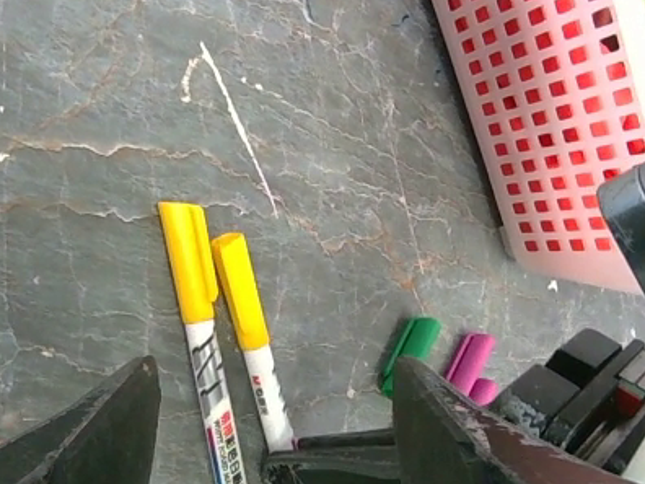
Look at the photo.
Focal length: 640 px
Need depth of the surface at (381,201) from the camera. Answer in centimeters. About 29.1 centimeters
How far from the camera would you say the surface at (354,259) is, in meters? About 0.274 meters
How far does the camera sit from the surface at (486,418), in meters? About 0.105 meters
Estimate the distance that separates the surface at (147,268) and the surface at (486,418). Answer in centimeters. About 13.5 centimeters
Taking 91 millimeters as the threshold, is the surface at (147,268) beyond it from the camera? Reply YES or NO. YES
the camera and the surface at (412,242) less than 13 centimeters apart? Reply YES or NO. NO
